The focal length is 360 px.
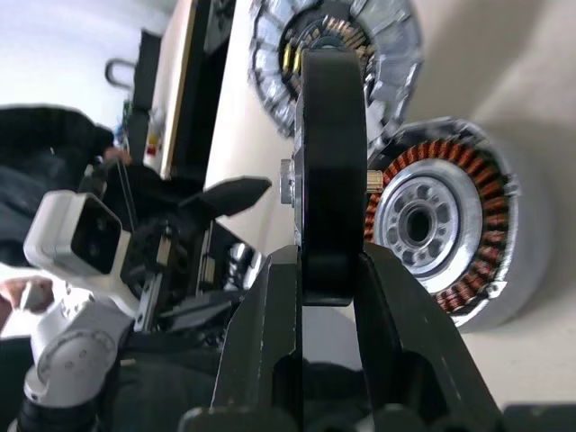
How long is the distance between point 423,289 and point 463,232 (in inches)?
3.22

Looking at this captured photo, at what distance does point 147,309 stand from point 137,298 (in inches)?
0.56

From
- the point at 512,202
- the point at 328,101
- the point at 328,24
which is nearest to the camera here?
the point at 328,101

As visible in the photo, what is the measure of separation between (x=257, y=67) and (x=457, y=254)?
133mm

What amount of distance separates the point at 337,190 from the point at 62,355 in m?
0.317

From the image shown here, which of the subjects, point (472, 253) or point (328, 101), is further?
point (472, 253)

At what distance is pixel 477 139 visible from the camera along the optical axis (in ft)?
0.459

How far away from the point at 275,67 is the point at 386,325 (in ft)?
0.508

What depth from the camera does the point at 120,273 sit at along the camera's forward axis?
218mm

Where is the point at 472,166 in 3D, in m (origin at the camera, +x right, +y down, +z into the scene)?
(0.075, -0.020, 0.142)

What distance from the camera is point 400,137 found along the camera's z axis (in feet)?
0.571

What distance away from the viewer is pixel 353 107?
0.273 feet

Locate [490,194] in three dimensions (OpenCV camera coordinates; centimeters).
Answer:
(7.8, -0.8, 13.4)

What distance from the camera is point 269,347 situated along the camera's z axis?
60 mm

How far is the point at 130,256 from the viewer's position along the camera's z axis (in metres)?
0.220

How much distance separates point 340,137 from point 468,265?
0.091m

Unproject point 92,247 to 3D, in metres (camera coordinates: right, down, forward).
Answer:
(-0.109, 0.018, 0.201)

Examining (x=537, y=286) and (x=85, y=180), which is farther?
(x=85, y=180)

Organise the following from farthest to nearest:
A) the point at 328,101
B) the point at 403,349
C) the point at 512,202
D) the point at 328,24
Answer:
the point at 328,24 > the point at 512,202 > the point at 328,101 > the point at 403,349

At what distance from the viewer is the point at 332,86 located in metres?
0.085

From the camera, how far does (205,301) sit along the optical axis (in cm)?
21.0

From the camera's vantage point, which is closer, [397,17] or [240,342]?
[240,342]
